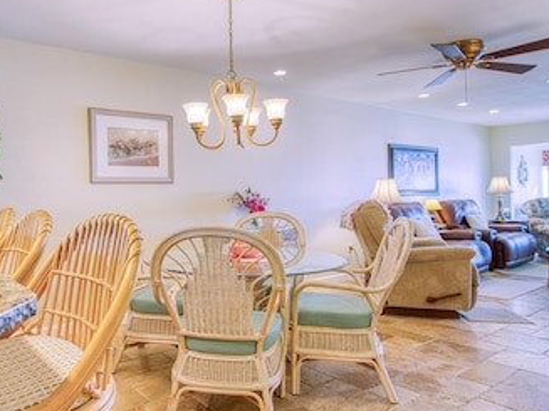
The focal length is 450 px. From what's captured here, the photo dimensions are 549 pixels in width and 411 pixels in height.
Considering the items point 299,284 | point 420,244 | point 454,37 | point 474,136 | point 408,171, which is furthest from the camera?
point 474,136

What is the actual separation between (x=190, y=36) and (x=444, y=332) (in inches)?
119

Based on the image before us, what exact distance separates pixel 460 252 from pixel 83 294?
3695 millimetres

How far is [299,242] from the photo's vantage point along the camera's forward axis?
9.84ft

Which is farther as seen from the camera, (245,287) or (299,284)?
(299,284)

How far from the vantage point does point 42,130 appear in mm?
3233

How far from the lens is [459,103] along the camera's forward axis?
6676mm

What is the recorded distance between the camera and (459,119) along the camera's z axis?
8.29 metres

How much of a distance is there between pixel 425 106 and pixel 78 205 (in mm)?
5235

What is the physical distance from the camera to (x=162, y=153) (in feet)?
13.3

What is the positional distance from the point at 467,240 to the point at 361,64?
287 cm

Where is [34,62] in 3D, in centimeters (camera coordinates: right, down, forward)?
(-189, -112, 319)

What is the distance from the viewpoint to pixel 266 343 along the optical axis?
6.85 feet

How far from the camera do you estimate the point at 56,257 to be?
1196 mm

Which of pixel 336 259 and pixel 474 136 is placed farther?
pixel 474 136

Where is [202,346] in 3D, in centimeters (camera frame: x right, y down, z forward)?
(-34, 64, 203)

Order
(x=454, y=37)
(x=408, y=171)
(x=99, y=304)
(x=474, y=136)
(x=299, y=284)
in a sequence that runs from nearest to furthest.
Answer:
(x=99, y=304) < (x=299, y=284) < (x=454, y=37) < (x=408, y=171) < (x=474, y=136)

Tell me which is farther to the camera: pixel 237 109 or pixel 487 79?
pixel 487 79

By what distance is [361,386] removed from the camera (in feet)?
8.86

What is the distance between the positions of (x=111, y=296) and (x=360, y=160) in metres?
5.70

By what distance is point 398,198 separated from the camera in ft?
18.7

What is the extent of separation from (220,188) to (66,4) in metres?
2.44

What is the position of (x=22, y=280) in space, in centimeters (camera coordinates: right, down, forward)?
(-80, 24, 129)
